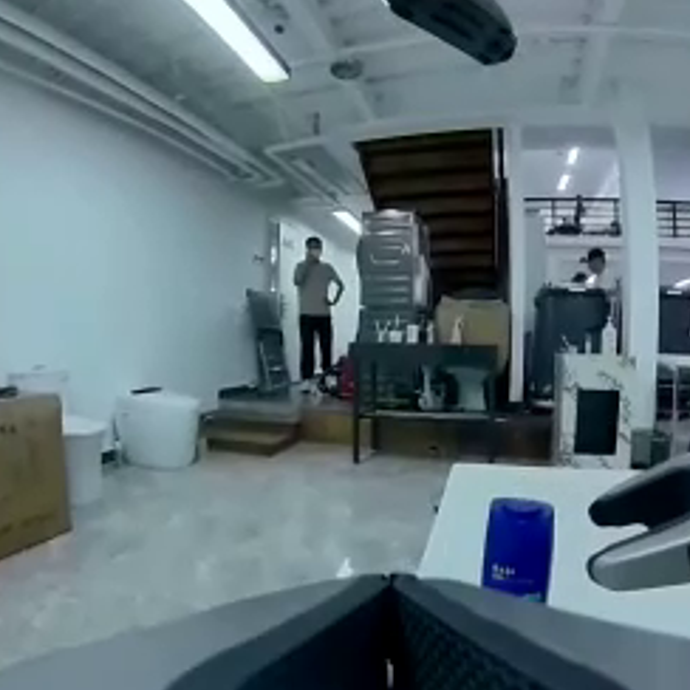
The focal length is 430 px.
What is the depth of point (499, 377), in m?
3.343
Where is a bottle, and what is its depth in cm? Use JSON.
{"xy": [516, 547], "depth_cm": 30.6}
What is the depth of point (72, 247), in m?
2.295
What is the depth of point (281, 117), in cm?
323.5
